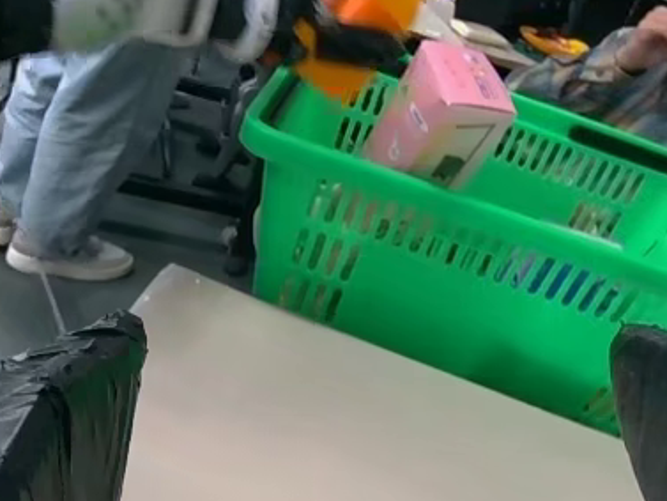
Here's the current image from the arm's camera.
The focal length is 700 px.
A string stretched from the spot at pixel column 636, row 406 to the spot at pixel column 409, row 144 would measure 0.442 m.
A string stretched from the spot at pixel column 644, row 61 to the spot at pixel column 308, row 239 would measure 0.689 m.
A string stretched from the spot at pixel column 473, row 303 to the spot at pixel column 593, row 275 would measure 0.086 m.
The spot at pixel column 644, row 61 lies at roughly 0.990 m from the camera.
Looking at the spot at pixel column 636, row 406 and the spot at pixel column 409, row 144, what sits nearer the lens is the spot at pixel column 636, row 406.
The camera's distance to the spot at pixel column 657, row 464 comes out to 0.089 m.
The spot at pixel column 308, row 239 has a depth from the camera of 0.530 m.
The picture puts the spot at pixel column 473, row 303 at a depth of 0.524 m.
